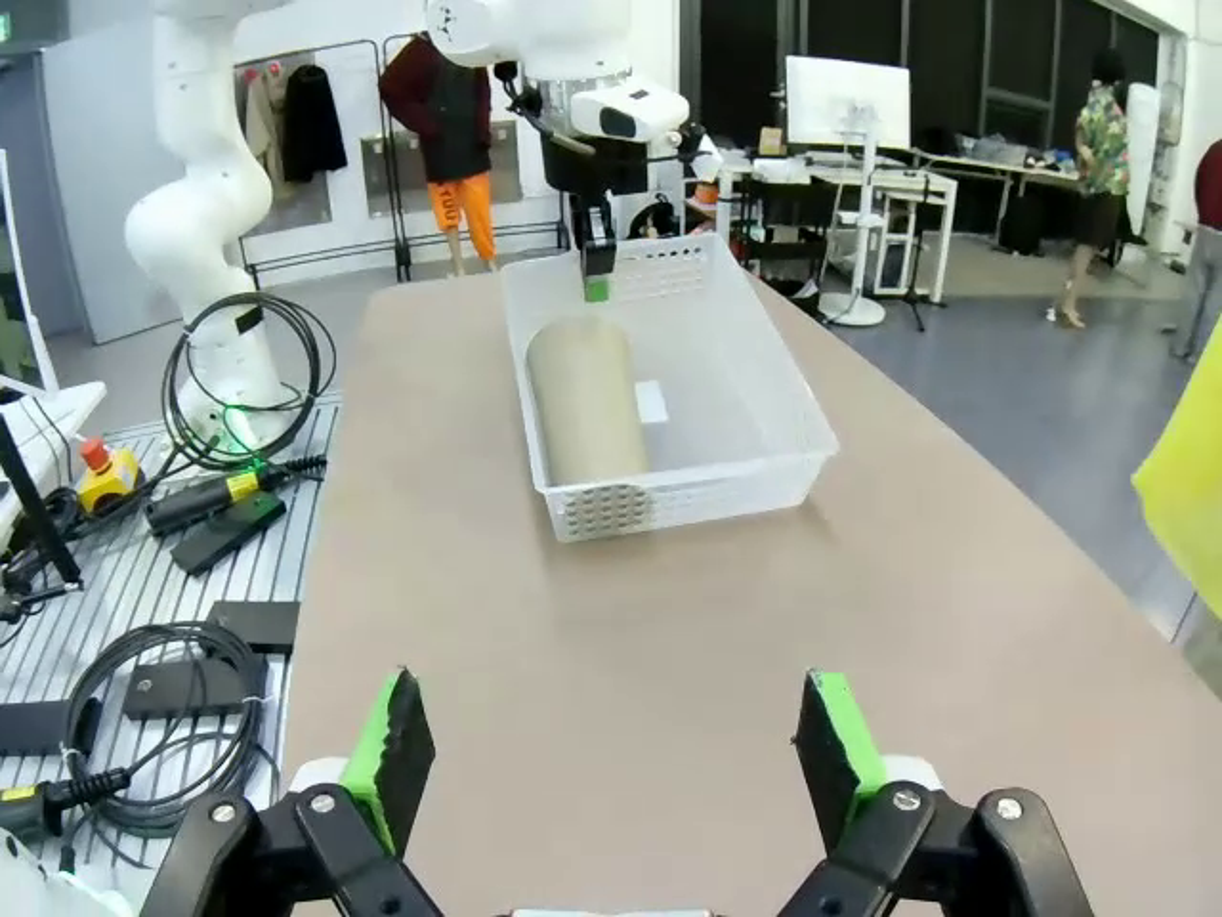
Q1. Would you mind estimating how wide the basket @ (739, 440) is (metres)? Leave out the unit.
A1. 0.217

